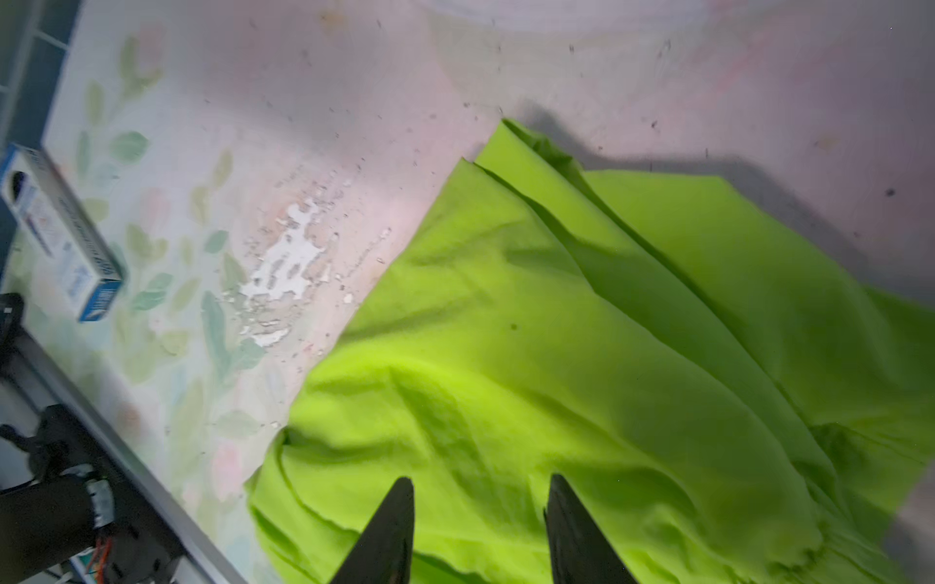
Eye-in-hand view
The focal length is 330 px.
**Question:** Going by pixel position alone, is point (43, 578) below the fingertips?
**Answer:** yes

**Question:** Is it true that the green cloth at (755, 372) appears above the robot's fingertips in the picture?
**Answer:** yes

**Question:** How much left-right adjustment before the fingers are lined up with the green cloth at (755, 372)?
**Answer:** 3.8 inches right

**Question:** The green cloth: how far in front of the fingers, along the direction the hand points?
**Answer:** 1.1 inches

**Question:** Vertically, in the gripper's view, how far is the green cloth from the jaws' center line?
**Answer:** 0.7 inches up

